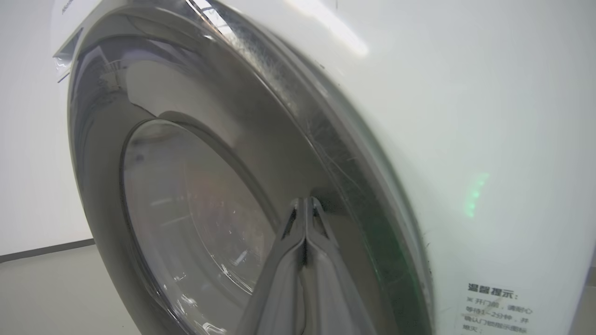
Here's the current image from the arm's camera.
> depth from camera for pixel [549, 185]
Use a full sentence.
From the look of it, pixel [549, 185] is 0.08 m from the camera.
